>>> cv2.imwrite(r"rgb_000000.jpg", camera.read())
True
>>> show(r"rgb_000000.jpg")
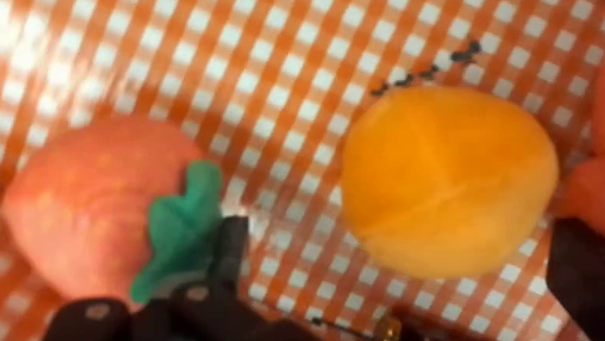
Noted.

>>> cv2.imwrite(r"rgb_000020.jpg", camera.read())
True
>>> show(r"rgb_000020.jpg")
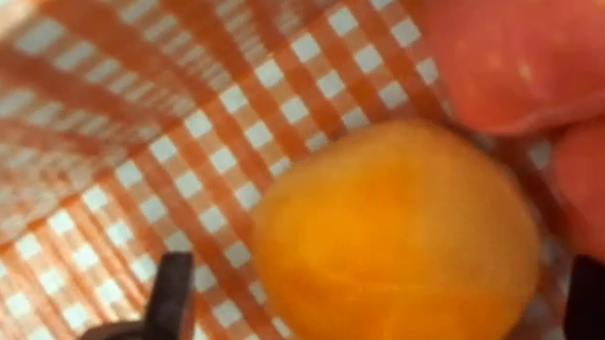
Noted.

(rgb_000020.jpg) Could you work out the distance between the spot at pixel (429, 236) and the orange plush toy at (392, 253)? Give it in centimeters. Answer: They're about 0.8 centimeters apart.
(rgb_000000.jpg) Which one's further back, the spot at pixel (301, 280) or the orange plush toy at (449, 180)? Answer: the spot at pixel (301, 280)
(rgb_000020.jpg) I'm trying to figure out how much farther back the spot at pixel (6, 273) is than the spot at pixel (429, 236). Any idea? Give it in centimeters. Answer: 3.9 centimeters more distance.
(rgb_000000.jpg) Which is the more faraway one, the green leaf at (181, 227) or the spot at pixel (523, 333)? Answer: The spot at pixel (523, 333) is more distant.
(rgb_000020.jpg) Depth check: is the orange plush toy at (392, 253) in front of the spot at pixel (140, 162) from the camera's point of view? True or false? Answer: true
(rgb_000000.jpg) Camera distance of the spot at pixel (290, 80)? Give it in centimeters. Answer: About 19.6 centimeters.
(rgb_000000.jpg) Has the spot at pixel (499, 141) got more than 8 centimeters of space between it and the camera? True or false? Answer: true
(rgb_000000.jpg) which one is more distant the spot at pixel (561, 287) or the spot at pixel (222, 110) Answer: I think the spot at pixel (222, 110).
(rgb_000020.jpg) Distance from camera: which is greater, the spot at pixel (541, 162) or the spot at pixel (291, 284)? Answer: Looks like the spot at pixel (541, 162).
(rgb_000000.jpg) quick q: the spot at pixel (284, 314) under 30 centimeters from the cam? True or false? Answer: true
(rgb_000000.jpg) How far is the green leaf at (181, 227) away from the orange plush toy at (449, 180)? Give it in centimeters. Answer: The distance is about 7.1 centimeters.
